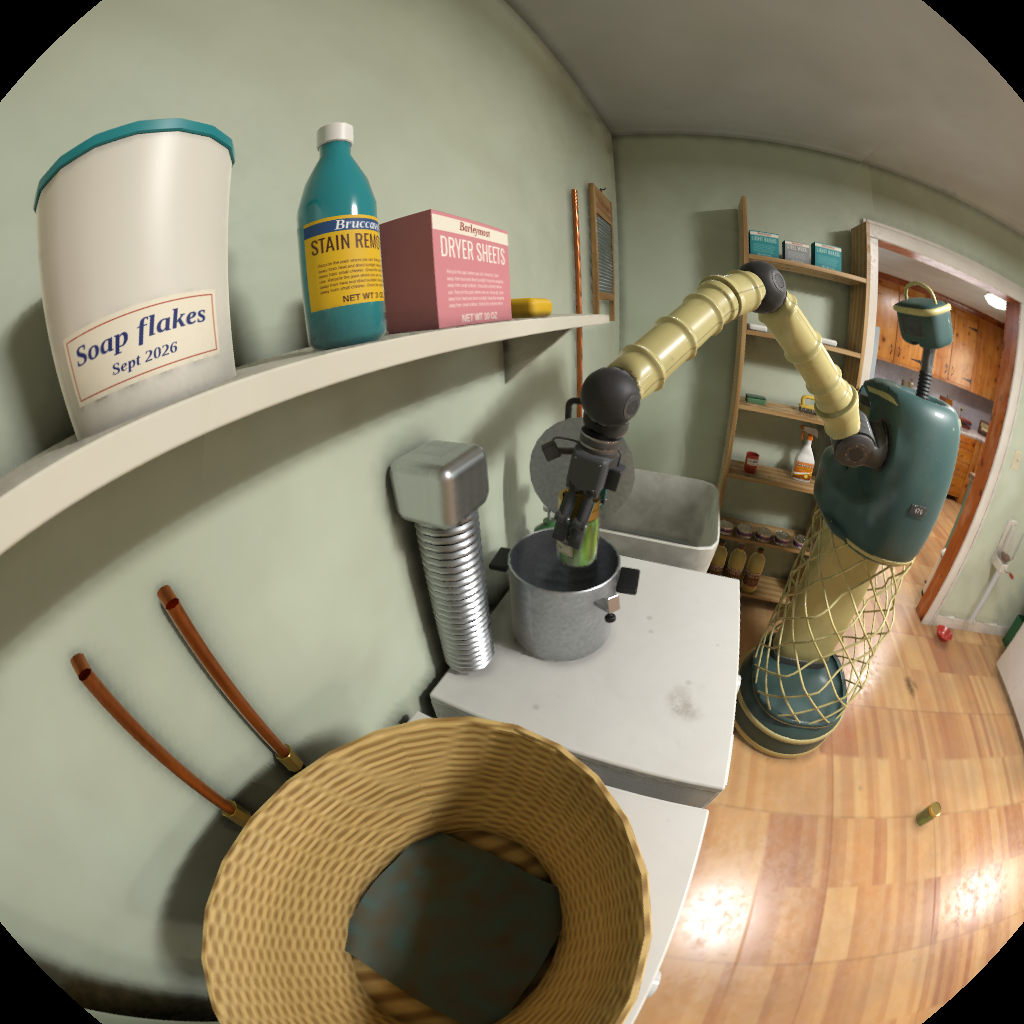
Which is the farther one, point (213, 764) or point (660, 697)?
point (660, 697)

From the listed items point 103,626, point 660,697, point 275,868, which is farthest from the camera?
point 660,697

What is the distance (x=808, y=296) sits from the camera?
1251mm

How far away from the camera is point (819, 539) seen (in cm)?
102.6

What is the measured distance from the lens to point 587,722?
2.068 ft

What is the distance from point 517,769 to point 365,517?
390 millimetres

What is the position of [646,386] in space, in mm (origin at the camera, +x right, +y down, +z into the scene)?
(190, -177, 518)

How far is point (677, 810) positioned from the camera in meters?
0.457

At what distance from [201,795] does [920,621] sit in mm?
3302

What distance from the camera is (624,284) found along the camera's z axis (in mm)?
1638

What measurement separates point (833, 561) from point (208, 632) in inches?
64.74

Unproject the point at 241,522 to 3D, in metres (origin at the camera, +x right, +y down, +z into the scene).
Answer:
(-0.286, 0.011, 0.351)

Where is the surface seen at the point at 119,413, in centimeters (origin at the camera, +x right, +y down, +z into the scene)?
(-18.5, -4.6, 11.6)

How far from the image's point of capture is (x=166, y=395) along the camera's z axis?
133 mm

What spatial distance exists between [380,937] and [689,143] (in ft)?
8.605

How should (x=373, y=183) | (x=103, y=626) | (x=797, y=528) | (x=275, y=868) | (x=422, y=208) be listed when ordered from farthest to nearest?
(x=797, y=528) → (x=422, y=208) → (x=373, y=183) → (x=275, y=868) → (x=103, y=626)

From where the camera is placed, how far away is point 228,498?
332 millimetres

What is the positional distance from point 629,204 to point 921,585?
322.7 cm

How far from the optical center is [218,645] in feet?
1.089

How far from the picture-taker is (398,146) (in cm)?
38.2

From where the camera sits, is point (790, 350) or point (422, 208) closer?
point (422, 208)

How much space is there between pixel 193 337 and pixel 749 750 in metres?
1.890
